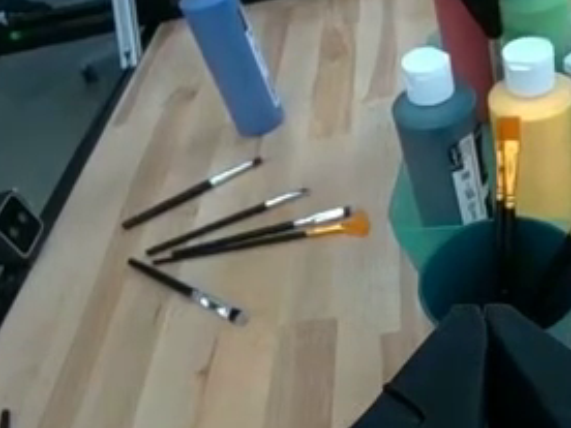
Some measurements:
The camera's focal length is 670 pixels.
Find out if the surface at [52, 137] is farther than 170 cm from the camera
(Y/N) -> Y.
